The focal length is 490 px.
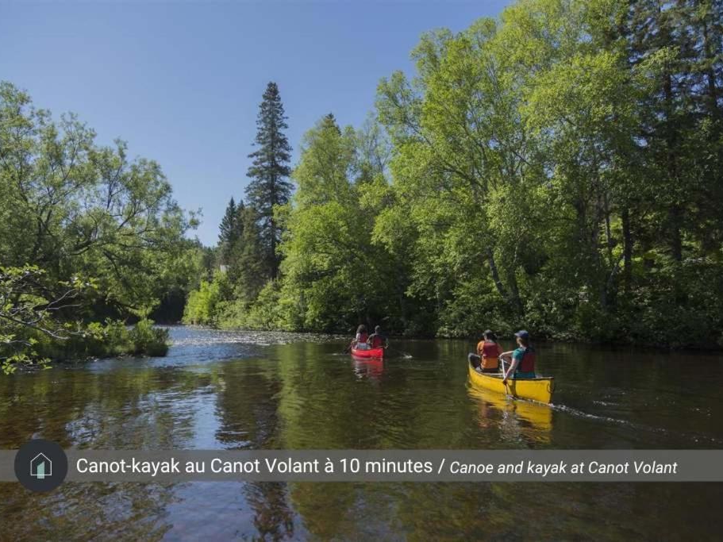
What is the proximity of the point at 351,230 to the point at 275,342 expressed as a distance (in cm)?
1085

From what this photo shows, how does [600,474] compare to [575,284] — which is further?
[575,284]

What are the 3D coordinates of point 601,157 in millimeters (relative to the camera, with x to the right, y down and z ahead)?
(11831, -5592, 24284)

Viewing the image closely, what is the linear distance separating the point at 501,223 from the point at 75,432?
20.7 meters

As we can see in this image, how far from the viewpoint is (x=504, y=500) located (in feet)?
20.9

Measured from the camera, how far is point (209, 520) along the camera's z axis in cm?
591

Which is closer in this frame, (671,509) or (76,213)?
(671,509)

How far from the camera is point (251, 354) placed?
24.6m

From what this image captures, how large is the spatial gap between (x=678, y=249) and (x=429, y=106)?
1519 centimetres

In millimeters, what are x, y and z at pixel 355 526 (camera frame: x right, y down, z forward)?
(-76, 3002, 5731)

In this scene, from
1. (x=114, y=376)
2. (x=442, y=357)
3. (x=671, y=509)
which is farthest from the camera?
(x=442, y=357)

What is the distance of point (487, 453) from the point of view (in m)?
8.21

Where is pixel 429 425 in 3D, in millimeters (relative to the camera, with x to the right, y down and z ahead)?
(1385, 3147, 9956)

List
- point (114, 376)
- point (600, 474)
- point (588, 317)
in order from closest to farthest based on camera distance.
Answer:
point (600, 474) < point (114, 376) < point (588, 317)

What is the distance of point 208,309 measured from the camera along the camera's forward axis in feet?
229

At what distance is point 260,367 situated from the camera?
19.3 metres

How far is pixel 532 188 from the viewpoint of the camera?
2618cm

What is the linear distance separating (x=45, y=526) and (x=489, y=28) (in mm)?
32281

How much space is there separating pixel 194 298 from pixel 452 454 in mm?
75035

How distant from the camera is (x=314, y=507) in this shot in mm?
6243

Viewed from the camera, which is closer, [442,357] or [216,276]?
[442,357]

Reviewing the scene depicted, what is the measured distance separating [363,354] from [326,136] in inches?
977

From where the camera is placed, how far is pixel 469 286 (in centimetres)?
3267
